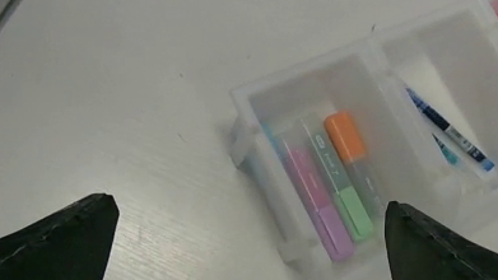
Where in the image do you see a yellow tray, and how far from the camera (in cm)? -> not found
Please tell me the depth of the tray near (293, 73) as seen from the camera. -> 37.9 centimeters
